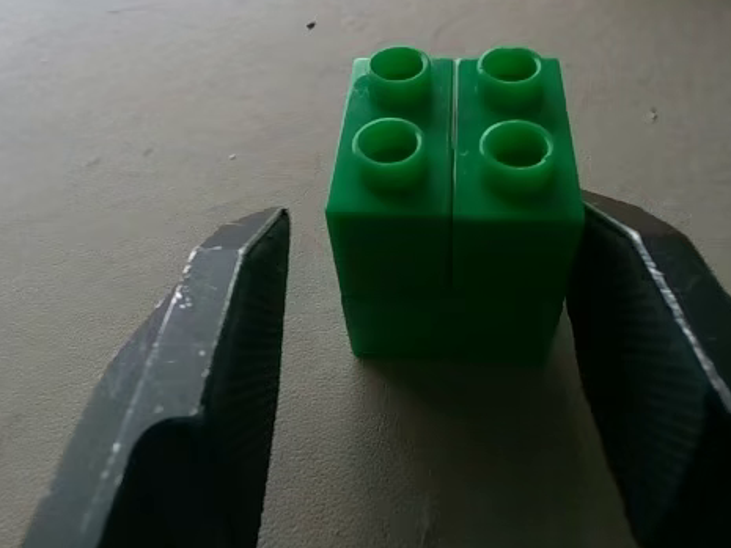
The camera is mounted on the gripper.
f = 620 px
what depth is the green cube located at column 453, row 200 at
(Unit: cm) 8.1 cm.
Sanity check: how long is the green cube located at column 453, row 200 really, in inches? 1.9 in.
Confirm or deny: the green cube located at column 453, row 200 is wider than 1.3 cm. Yes.
